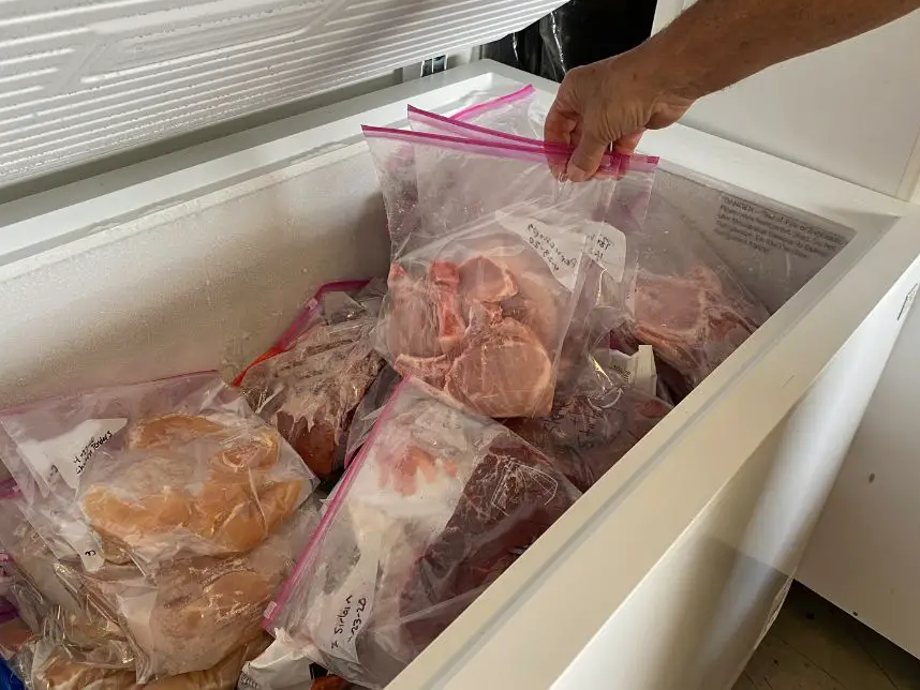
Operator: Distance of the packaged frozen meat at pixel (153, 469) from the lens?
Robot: Approx. 86.8 cm.
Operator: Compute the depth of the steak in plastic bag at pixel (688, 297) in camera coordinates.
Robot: Approx. 103.1 cm.
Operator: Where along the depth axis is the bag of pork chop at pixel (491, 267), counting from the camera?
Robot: Approx. 96.2 cm.
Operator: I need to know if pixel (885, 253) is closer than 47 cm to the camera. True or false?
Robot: False.
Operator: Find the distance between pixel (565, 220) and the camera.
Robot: Approx. 96.0 cm.
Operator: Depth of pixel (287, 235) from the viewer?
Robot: Approx. 105.7 cm.
